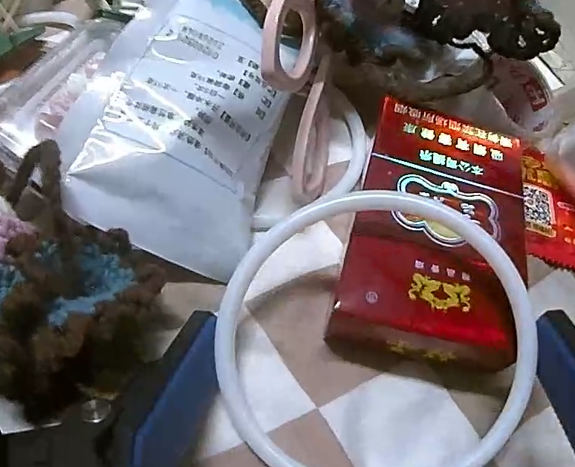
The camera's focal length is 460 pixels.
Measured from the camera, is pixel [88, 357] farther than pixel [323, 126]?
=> no
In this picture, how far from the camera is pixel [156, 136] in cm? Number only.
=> 13.0
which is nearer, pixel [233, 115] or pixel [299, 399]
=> pixel [299, 399]
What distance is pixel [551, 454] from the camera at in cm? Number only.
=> 11.7
